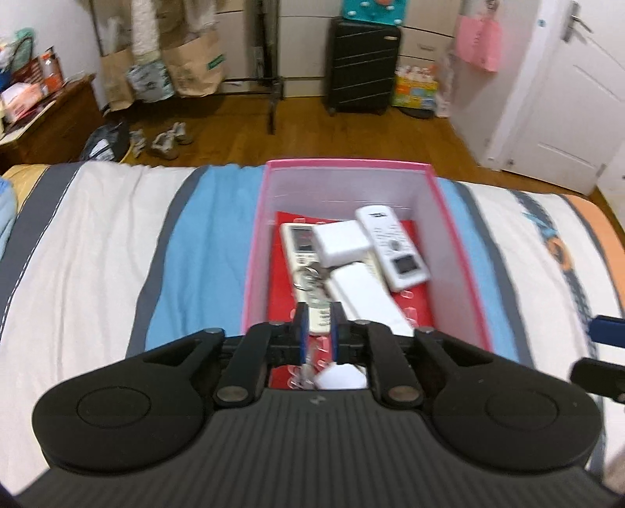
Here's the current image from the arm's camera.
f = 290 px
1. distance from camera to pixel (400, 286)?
approx. 33.2 cm
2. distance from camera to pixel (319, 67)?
approx. 144.1 cm
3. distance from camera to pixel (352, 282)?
approx. 30.6 cm
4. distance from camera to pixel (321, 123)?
approx. 142.9 cm
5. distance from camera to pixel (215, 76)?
approx. 122.2 cm
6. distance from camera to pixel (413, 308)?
approx. 34.0 cm
